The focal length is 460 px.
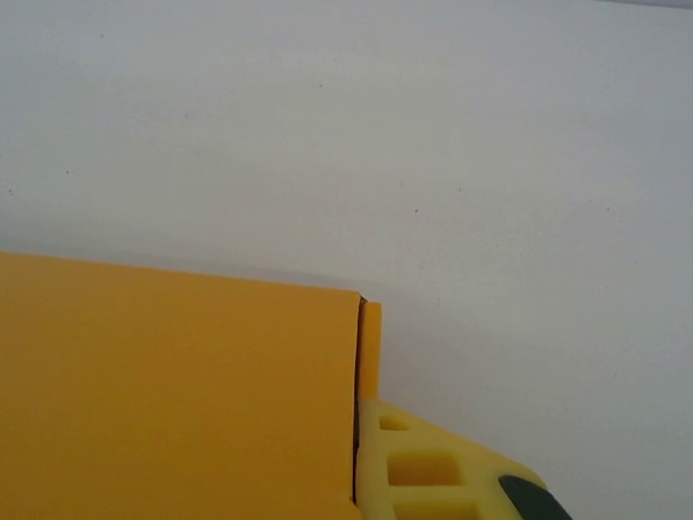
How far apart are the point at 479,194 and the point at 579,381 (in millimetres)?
100

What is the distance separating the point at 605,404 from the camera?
0.171 m

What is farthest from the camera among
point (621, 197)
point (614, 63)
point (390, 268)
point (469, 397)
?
point (614, 63)

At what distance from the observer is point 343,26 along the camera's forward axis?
0.316 meters

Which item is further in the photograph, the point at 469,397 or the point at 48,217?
the point at 48,217

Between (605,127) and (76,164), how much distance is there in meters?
0.295

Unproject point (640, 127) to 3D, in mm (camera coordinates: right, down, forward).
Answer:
(171, -78, 263)

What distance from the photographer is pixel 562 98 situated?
0.908 ft

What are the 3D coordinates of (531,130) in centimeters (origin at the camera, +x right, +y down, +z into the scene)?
(10.6, -7.4, 26.0)

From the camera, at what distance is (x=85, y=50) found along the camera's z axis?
29.0cm

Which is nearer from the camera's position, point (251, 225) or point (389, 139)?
point (251, 225)

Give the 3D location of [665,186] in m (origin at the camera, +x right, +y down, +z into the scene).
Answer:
(0.167, -0.039, 0.237)

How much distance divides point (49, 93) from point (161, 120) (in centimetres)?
7.5

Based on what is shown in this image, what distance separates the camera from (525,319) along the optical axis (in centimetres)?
19.1

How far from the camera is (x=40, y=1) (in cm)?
32.1

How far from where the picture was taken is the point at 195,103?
265 mm

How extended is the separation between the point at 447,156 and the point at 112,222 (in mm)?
173

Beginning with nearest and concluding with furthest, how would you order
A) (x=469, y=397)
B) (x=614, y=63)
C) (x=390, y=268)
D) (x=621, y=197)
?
(x=469, y=397) < (x=390, y=268) < (x=621, y=197) < (x=614, y=63)

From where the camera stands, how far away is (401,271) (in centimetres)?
20.2

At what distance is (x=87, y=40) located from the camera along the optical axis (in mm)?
297

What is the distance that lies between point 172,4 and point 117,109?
0.392 feet

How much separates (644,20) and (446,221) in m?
0.260

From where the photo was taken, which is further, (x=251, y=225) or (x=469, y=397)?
(x=251, y=225)
